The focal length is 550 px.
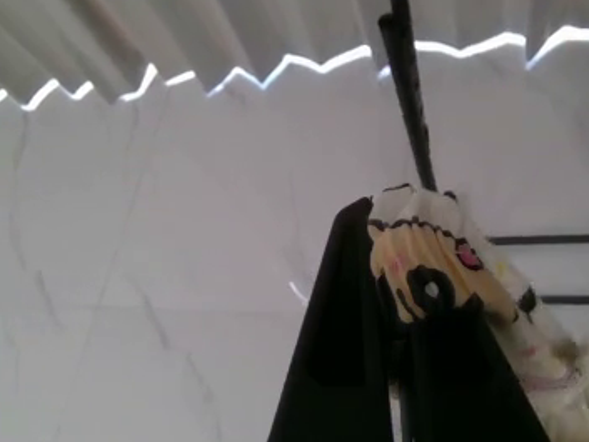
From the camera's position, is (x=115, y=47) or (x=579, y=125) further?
(x=115, y=47)

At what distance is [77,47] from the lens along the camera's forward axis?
164.3cm

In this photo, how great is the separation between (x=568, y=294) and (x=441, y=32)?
803 mm

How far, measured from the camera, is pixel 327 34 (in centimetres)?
154.0

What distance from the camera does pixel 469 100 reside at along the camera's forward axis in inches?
55.05

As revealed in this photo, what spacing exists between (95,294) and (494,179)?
107.1cm

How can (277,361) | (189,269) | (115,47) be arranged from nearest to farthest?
1. (277,361)
2. (189,269)
3. (115,47)

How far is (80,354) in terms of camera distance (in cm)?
140.7

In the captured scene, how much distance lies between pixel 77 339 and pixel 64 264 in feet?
0.794

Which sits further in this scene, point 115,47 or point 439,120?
point 115,47

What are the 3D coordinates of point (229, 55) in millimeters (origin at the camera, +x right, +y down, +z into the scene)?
(-194, -497, 1659)

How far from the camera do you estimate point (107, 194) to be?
5.357 ft

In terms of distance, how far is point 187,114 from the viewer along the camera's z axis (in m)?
1.677

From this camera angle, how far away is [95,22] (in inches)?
62.81

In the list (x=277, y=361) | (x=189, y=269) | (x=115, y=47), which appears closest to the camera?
(x=277, y=361)

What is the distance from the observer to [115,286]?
1.474 metres

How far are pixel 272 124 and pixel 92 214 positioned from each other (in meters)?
0.586

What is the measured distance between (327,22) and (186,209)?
0.648 metres

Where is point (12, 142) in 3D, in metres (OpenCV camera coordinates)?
(-0.935, -0.260, 1.864)

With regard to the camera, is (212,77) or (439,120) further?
(212,77)

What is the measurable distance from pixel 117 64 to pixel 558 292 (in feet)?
4.584

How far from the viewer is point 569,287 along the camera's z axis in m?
1.111

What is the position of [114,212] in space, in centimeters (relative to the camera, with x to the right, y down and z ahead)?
(-51.4, -2.3, 159.3)
